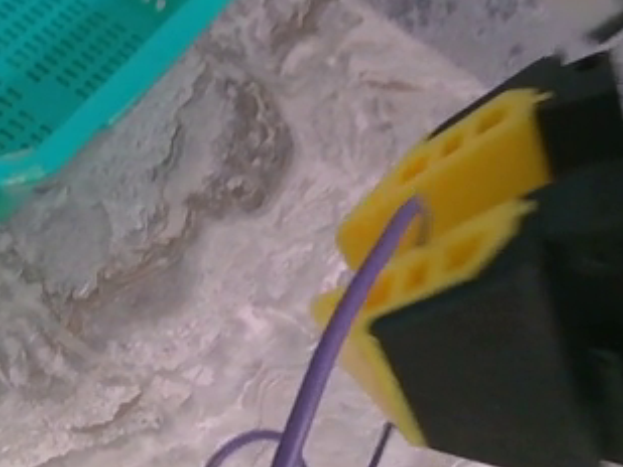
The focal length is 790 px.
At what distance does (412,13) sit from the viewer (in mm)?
682

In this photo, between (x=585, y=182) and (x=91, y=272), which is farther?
(x=91, y=272)

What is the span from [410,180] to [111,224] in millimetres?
263

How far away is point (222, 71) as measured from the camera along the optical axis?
0.524 meters

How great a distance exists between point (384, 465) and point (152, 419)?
125 millimetres

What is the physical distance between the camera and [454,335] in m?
0.154

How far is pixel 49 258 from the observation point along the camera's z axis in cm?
40.7

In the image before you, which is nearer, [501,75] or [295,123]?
[295,123]

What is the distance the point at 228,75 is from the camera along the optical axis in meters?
0.524

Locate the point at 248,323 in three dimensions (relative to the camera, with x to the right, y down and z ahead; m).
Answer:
(-0.035, 0.049, 0.432)

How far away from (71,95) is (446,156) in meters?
0.321

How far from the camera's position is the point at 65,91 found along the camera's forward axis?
0.464 meters

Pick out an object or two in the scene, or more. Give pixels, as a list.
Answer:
- purple cable (301, 411)

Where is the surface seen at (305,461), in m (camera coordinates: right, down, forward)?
(-0.004, 0.117, 0.402)

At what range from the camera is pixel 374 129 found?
54.6 centimetres

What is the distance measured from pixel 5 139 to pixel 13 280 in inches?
3.48

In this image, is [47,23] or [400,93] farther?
[400,93]

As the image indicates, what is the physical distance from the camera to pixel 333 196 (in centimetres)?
50.3
